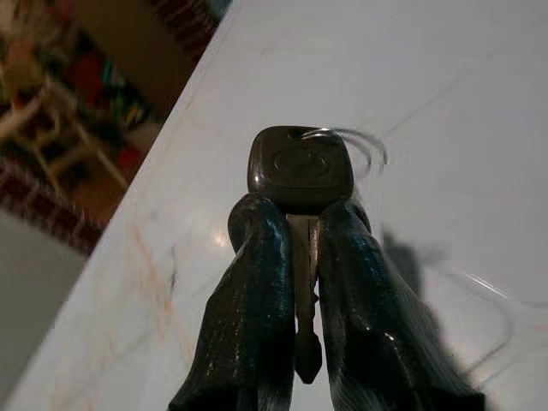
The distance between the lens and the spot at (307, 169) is 10.6 cm.
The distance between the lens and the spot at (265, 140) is 11.5 cm.
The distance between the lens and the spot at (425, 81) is 19.7 cm.
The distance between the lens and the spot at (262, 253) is 7.2 cm.
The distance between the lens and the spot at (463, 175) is 14.7 cm.
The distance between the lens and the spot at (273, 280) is 6.6 cm.
